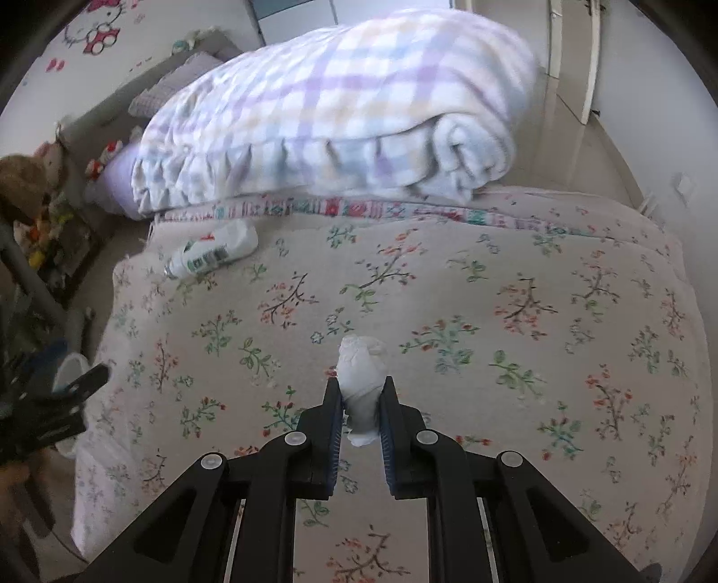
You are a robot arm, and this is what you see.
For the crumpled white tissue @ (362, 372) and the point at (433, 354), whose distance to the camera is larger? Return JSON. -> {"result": "point at (433, 354)"}
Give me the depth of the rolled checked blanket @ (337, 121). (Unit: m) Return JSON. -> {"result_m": 0.188}
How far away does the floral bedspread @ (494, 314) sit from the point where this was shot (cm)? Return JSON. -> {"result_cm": 19.1}
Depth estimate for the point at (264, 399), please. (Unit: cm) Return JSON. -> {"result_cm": 19.3}
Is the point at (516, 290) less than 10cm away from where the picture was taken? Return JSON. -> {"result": false}
